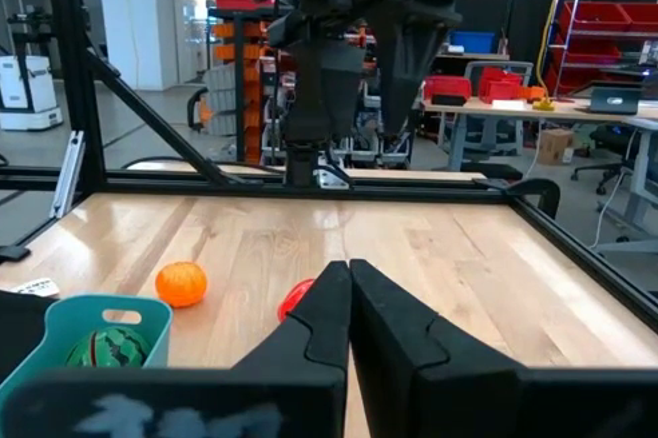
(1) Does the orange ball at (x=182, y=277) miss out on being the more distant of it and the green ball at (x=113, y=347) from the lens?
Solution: no
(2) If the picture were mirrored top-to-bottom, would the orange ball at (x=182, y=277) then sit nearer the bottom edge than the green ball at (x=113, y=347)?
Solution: yes
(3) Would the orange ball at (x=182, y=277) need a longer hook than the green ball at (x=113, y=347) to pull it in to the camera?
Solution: yes
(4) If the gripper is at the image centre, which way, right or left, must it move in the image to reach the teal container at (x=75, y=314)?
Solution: left
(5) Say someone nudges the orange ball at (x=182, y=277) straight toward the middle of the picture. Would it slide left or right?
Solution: right
